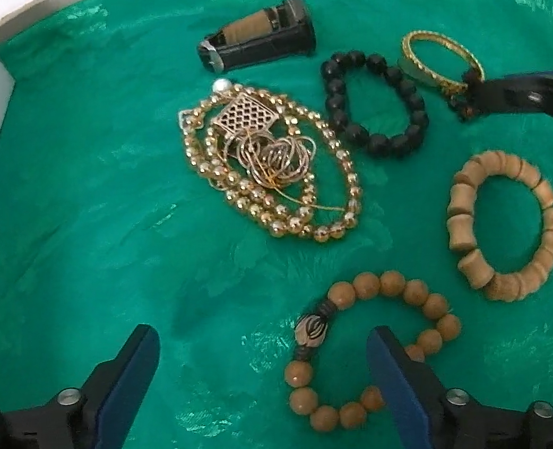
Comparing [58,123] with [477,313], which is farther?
[58,123]

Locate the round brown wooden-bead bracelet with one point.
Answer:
(370, 352)

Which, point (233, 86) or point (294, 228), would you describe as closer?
point (294, 228)

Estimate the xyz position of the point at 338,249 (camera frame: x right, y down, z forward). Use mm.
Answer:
(27, 11, 142)

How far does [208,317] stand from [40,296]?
0.090 metres

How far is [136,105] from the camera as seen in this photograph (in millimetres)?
175

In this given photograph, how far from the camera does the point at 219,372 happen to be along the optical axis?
4.74 inches

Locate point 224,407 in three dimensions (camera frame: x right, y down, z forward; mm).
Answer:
(-20, 73, 115)

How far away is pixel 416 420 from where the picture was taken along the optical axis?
0.218ft

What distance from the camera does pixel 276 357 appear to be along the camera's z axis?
12.3 centimetres

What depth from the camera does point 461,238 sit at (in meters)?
0.136

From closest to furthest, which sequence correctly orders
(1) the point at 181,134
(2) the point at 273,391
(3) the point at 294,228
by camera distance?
(2) the point at 273,391 < (3) the point at 294,228 < (1) the point at 181,134

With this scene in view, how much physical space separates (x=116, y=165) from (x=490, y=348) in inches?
8.29

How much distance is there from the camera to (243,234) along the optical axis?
144 mm

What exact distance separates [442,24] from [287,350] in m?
0.280

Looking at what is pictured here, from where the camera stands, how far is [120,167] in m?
0.158

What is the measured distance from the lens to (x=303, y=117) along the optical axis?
16.7cm

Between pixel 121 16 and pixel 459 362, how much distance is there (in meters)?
0.321
